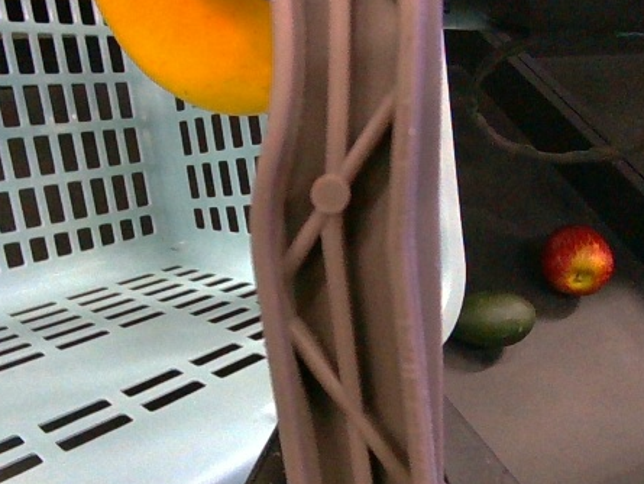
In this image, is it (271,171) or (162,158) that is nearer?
(271,171)

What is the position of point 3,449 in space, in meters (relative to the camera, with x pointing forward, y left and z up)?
(0.179, 0.102, -0.066)

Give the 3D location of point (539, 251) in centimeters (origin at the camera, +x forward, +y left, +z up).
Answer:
(75.3, -28.0, -1.2)

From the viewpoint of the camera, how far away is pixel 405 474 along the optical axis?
6.6 centimetres

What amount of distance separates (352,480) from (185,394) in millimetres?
149

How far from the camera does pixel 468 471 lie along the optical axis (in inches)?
2.86

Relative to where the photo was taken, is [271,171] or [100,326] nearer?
[271,171]

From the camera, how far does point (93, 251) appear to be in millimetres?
350

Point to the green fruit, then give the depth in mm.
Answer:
(495, 319), 613 mm

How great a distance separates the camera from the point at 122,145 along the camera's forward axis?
0.361m

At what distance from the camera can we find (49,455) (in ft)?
0.547

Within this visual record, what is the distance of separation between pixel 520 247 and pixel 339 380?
727 millimetres

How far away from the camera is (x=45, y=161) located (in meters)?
0.380

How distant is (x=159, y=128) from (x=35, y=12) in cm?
10.1

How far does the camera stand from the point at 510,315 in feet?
2.020

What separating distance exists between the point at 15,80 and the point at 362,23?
305 mm

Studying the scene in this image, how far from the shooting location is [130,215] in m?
0.365

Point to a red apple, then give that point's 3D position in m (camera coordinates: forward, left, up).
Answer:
[578,260], at (0.689, -0.302, -0.022)
